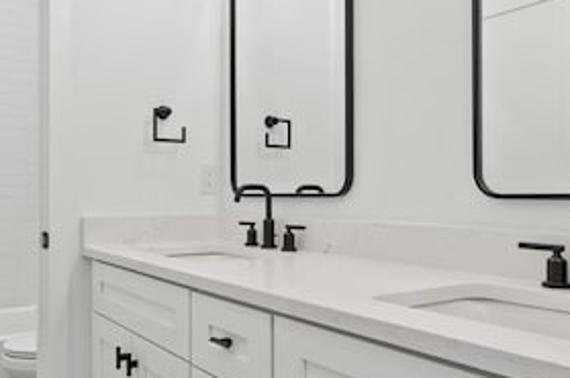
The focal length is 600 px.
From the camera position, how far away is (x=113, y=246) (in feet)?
6.33

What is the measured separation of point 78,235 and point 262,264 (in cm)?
73

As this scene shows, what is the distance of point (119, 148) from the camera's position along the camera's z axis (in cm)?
203

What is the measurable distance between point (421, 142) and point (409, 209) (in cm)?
18

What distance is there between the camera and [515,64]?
1371 millimetres

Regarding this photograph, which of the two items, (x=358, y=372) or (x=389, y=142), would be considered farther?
(x=389, y=142)

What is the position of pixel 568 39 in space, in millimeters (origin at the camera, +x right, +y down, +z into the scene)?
(569, -303, 1285)

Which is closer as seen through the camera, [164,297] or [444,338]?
[444,338]

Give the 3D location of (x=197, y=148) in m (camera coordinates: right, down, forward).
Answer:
(-0.33, -0.15, 2.22)

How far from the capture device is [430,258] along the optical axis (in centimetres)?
149

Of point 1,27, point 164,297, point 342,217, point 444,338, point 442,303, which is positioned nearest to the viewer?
point 444,338

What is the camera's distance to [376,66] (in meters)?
1.69

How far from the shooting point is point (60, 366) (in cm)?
190

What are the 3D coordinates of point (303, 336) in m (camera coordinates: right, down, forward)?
(0.03, 0.24, 0.99)

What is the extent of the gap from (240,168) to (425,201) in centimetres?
82

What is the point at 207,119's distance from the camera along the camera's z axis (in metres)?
2.25

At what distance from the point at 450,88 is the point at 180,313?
2.75 ft

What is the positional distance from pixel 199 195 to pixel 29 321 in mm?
1666

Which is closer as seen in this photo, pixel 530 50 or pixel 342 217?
pixel 530 50

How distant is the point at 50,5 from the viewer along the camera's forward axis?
1.87 meters

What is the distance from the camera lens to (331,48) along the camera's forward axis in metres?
1.82

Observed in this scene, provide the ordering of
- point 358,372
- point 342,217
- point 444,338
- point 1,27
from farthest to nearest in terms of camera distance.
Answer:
1. point 1,27
2. point 342,217
3. point 358,372
4. point 444,338

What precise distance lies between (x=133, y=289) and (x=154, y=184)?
0.58m
